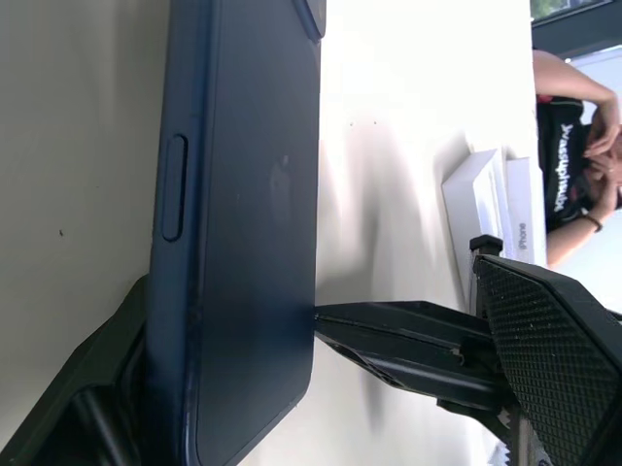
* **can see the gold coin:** No
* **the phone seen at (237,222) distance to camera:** 7.3cm
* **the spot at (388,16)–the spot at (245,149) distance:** 16.6cm
